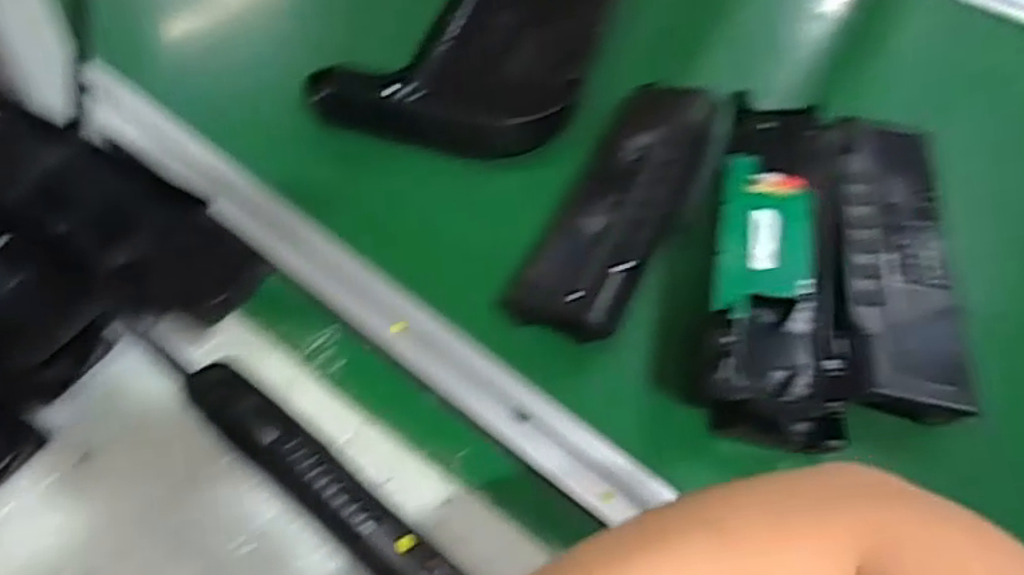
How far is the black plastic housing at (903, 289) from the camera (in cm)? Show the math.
Opposite edges: (876, 121), (919, 421)
Real span ≈ 20.0 cm
Span in pixels = √((919 - 876)² + (421 - 121)²) = 303 px
Focal length ≈ 770 px
Distance from the camera = focal length · real span / span in pixels = 770 · 20.0 / 303 = 50.8 cm
